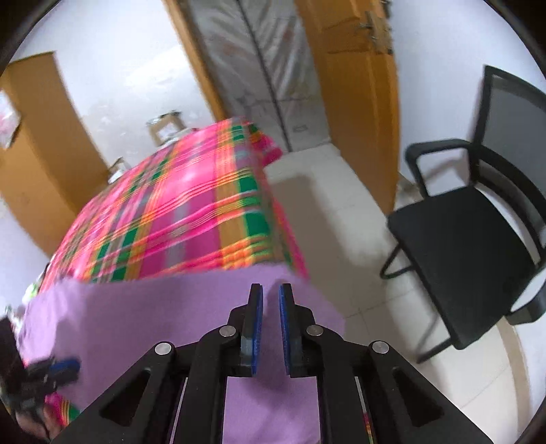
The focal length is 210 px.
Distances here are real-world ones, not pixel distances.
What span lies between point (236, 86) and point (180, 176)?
1396mm

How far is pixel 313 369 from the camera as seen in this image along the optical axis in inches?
2.54

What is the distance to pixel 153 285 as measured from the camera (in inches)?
6.77

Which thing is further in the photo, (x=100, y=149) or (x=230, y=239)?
(x=100, y=149)

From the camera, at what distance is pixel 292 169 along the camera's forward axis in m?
1.612

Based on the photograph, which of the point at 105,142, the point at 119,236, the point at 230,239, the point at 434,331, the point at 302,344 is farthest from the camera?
the point at 105,142

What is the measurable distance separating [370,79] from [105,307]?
1.076 metres

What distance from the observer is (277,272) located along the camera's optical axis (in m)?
0.155

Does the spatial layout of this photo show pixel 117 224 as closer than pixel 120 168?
Yes

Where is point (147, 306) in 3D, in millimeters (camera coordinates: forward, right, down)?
(160, -114, 65)

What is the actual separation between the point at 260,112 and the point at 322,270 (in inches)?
51.57

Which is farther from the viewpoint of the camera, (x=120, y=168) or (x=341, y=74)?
(x=120, y=168)

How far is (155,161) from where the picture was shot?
52.4cm

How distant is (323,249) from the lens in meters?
1.044

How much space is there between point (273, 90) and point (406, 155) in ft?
4.376

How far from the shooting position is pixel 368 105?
788 millimetres

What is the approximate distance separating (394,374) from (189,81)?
5.005 feet

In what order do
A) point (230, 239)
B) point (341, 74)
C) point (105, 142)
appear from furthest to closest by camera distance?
1. point (105, 142)
2. point (341, 74)
3. point (230, 239)

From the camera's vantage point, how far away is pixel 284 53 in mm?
1176

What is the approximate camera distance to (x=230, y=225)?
218mm

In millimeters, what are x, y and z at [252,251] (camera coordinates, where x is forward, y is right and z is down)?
(188, -18, 15)

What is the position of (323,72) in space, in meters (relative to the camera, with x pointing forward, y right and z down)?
(1.154, 0.366, -1.163)

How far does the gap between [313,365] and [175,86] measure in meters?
1.531
